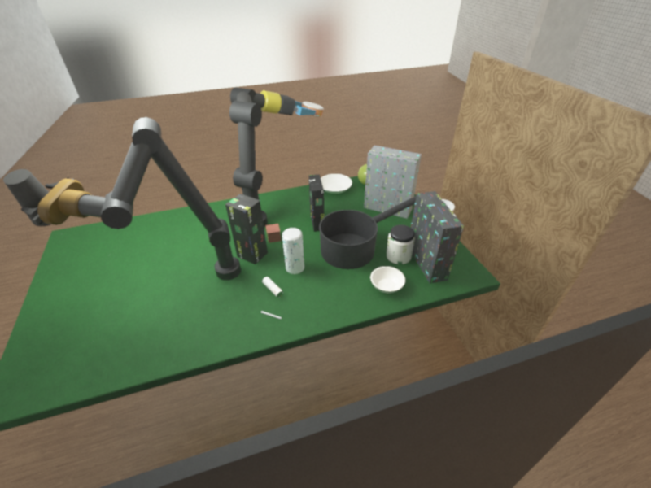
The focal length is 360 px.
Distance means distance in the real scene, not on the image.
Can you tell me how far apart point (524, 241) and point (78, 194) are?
1.31 meters

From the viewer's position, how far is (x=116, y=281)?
3.391 feet

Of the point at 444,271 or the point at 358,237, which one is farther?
the point at 358,237

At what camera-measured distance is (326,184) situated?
4.624ft

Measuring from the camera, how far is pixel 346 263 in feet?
3.43

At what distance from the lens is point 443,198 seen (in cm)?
168.8

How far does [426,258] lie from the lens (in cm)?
100.8

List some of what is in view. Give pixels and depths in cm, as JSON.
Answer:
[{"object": "pot", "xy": [351, 233], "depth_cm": 118.0}, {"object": "bowl", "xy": [387, 279], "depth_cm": 102.4}, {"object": "battery", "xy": [273, 287], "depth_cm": 98.3}, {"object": "box", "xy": [434, 236], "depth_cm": 94.0}]

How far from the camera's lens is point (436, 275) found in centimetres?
99.7

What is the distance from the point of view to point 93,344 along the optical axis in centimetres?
87.5

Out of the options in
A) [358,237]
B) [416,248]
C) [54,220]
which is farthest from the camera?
[358,237]

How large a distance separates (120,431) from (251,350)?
3.471 feet

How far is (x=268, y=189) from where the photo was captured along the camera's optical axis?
2896mm

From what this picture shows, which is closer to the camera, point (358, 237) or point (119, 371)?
point (119, 371)

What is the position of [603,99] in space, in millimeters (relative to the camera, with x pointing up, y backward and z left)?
(368, -926, -708)

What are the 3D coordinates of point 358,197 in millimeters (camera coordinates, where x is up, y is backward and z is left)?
(174, -1352, -123)

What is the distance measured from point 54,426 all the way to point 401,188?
1.70 metres

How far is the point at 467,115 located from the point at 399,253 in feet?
2.38
